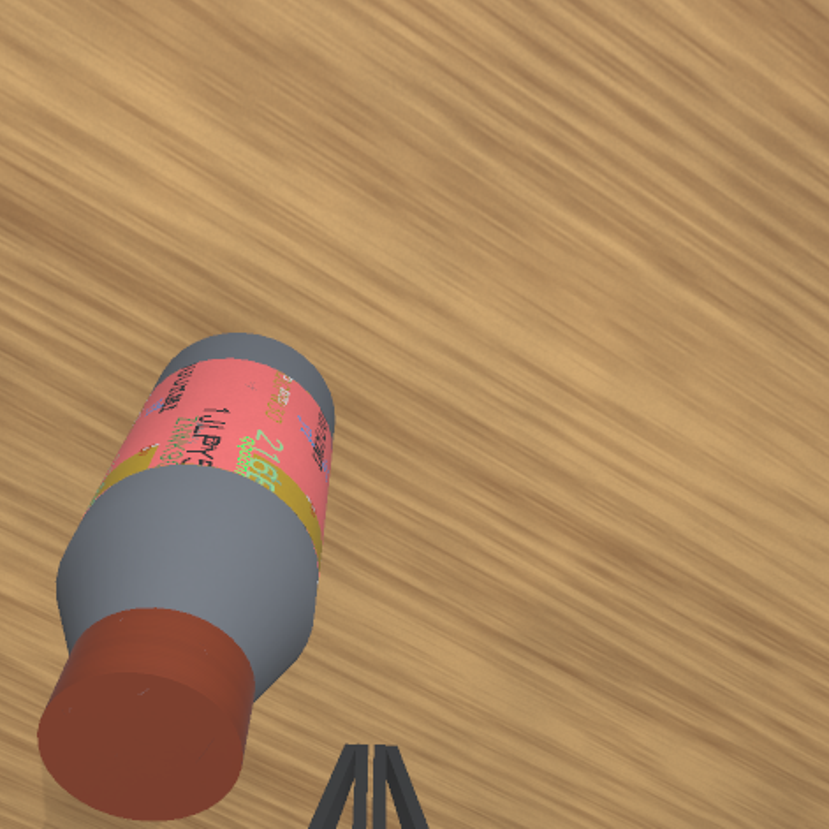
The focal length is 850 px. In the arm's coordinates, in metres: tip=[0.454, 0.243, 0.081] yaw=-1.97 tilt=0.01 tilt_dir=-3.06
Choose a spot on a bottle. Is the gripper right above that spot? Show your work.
Bottle: pixel (190, 579)
Going straight down, the gripper lands at: (376, 401)
Gap right in the image: about -0.028 m
Gap up in the image: about 0.011 m, after correcting for the viewing angle (in raw pixels, the point is below the landing spot)
Image right, in the arm's axes = (cos(yaw), sin(yaw)) = (cos(-1.97), sin(-1.97)) = (-0.389, -0.921)
Image up, in the arm's axes = (-sin(yaw), cos(yaw)) = (0.921, -0.389)
Move = gap right * image right + gap up * image up = -0.028 * (-0.389, -0.921) + 0.011 * (0.921, -0.389) = (0.021, 0.022) m
Target = tip + move = (0.454, 0.243) + (0.021, 0.022) = (0.475, 0.265) m
Distance to move = sqrt(0.021^2 + 0.022^2) = 0.030 m
Lined up (within 0.02 m)? 0.030 >= 0.02, so no
